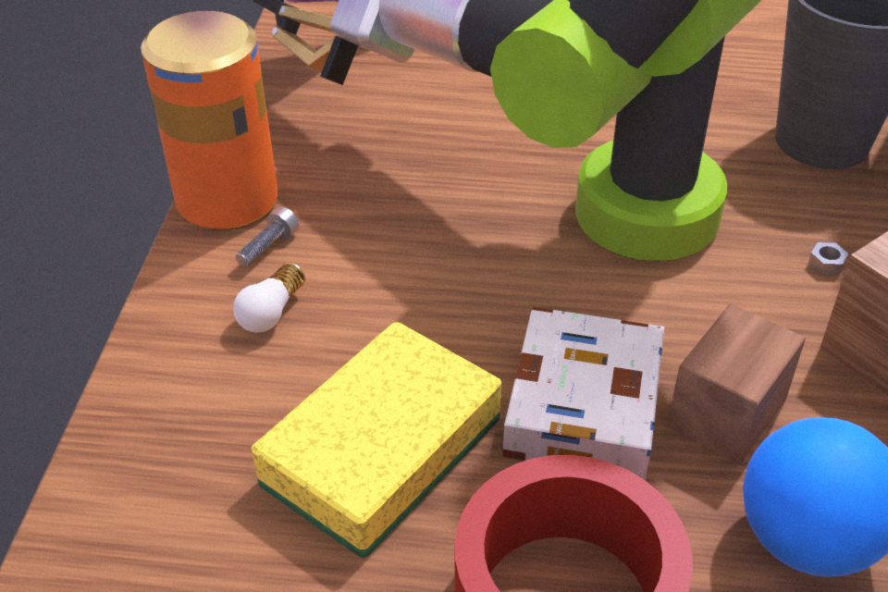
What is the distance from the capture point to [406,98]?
2.632ft

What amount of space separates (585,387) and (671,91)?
17.4 centimetres

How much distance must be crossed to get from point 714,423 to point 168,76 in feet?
1.156

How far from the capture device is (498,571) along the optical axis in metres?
0.515

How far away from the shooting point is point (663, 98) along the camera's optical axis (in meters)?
0.610

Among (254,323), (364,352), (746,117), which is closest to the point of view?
(364,352)

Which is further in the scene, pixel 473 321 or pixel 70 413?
pixel 70 413

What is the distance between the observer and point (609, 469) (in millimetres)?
498

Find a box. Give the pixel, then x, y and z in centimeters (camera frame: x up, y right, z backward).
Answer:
[585, 389], at (-4.8, 7.2, -56.1)

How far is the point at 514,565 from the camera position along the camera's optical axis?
1.696 ft

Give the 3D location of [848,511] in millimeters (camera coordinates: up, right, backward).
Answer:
(-92, 172, -466)

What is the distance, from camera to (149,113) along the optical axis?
6.812 ft

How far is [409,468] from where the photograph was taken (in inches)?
20.46

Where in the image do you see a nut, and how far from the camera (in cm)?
(828, 259), 67.2 cm

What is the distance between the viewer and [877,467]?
473 mm

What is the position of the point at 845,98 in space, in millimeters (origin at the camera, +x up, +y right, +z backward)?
(125, 254, -692)

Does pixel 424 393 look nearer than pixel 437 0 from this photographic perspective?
Yes

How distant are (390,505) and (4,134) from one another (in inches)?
69.02

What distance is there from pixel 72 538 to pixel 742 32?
0.627 meters
